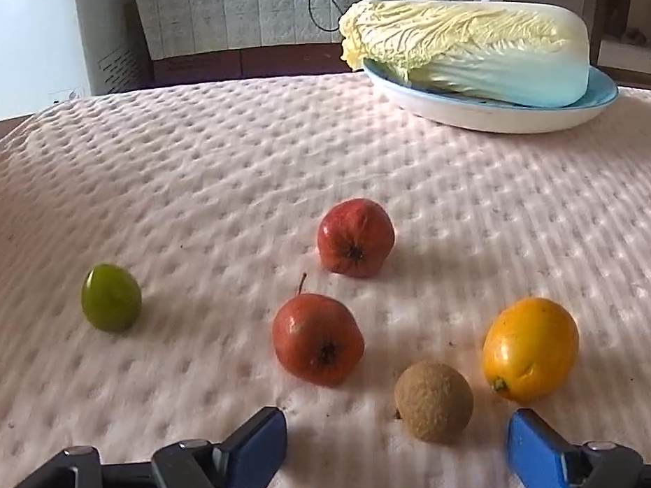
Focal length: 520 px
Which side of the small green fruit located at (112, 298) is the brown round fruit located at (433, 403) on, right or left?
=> Right.
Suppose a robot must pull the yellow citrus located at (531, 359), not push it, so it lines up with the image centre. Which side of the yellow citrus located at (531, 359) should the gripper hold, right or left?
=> Left.
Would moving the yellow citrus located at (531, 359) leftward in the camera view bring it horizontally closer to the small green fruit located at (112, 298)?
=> Yes.
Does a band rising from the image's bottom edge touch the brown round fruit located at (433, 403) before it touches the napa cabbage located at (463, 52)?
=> Yes.
